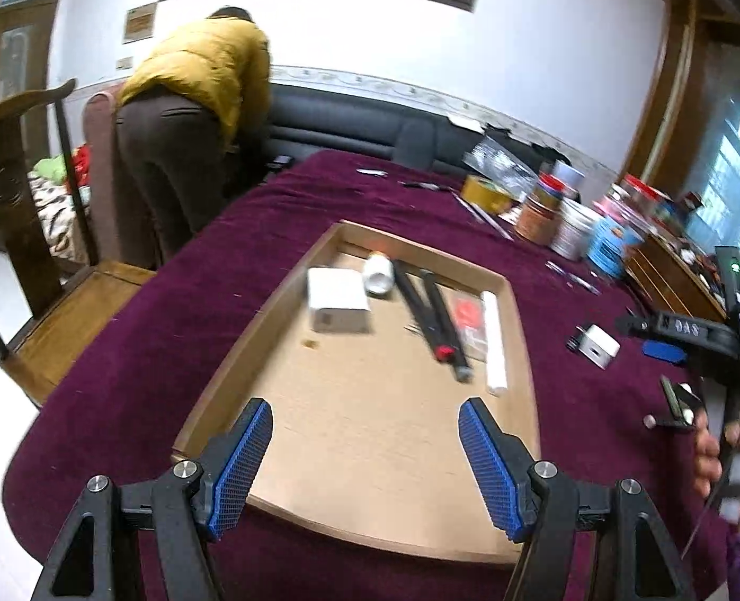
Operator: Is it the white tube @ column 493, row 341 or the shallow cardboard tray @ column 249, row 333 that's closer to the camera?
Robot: shallow cardboard tray
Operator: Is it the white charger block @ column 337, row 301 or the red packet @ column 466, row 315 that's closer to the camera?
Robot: white charger block
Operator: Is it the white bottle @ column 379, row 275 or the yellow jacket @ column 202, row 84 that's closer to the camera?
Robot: white bottle
